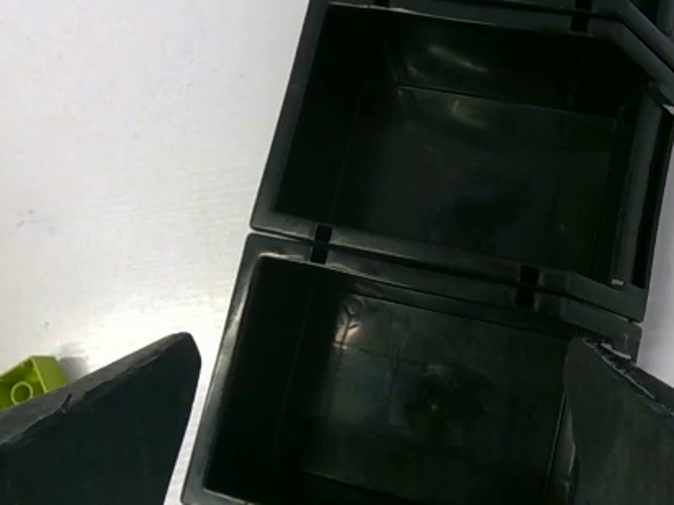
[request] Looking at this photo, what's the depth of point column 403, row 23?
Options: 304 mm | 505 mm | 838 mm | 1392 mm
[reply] 304 mm
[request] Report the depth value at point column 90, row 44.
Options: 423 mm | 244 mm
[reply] 423 mm
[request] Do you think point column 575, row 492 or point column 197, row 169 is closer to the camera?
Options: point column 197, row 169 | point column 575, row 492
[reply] point column 575, row 492
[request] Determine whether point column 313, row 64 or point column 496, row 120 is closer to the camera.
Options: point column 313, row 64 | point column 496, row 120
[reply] point column 313, row 64
